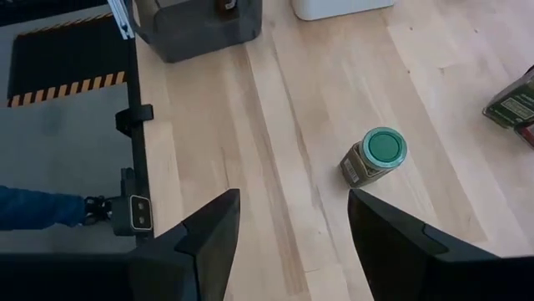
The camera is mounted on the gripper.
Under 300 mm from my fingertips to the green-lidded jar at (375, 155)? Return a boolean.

True

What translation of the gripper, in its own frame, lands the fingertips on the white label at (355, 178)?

You'd move 0.096 m right, 0.091 m down and 0.203 m forward.

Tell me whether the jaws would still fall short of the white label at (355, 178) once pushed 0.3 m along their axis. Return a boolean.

False

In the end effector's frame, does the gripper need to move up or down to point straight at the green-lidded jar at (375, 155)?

The gripper should go down.

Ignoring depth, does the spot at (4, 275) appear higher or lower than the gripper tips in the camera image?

In the camera image, the spot at (4, 275) appears lower than the gripper tips.

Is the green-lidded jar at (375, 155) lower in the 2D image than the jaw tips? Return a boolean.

False.

